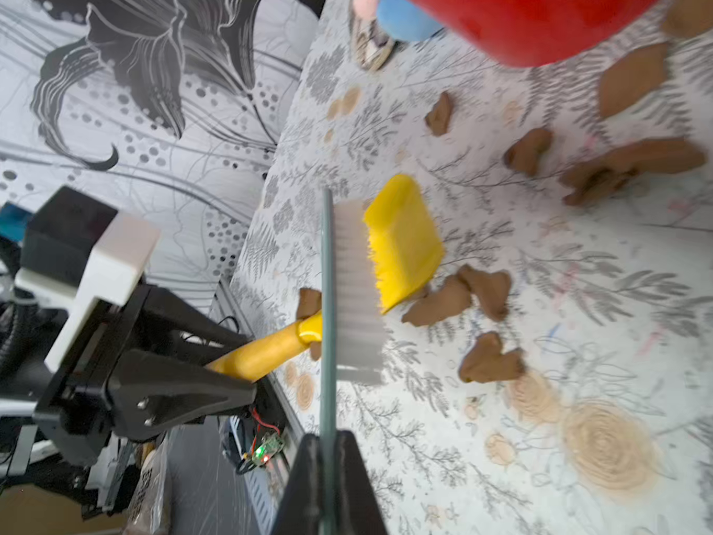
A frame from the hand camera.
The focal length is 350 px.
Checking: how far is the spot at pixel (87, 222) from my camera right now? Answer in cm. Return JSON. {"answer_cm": 14.7}
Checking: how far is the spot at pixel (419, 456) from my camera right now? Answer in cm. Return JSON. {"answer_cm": 27.9}
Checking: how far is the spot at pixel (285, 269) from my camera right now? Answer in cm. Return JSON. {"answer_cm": 51.9}
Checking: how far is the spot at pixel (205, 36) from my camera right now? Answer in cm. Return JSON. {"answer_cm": 58.5}
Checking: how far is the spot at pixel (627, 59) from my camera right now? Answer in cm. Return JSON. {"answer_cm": 21.7}
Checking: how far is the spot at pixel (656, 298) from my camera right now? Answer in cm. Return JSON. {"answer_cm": 19.2}
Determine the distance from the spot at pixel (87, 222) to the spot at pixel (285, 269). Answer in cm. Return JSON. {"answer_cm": 37.3}
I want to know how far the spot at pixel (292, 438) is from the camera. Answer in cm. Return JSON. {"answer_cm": 41.3}
